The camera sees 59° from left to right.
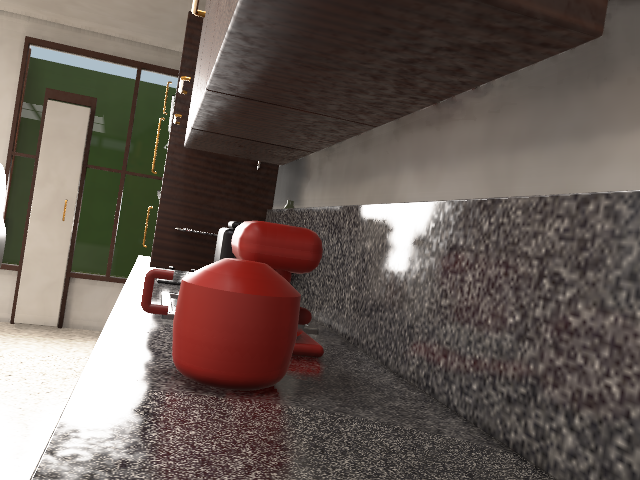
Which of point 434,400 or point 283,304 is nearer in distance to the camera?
point 283,304

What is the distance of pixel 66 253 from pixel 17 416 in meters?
2.659

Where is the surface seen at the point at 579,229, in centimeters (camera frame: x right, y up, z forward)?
(47.3, 1.9, 102.3)

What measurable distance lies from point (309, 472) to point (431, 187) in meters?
1.461

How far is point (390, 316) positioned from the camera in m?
1.750

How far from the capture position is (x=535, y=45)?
114.8cm

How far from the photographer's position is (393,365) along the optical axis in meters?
1.679

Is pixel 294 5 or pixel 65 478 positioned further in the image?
pixel 294 5

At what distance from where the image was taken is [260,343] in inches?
47.14

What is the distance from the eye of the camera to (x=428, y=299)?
153.1cm

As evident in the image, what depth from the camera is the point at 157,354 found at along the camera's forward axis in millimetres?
1451

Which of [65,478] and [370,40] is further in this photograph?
[370,40]

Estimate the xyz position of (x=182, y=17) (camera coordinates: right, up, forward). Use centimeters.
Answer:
(-121.4, 196.5, 496.0)

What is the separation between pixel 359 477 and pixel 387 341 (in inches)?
34.85

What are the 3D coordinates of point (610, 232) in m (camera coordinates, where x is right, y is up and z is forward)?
(0.493, 0.013, 0.953)

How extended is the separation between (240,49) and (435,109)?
0.993m

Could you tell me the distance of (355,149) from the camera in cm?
307.6

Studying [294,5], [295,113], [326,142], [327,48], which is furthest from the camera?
[326,142]

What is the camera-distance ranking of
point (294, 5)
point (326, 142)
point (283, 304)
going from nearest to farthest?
point (294, 5) → point (283, 304) → point (326, 142)

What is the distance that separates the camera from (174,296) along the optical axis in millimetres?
2497

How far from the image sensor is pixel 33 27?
18.346 feet

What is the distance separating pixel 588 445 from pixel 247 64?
1246 millimetres

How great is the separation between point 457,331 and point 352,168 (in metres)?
1.824
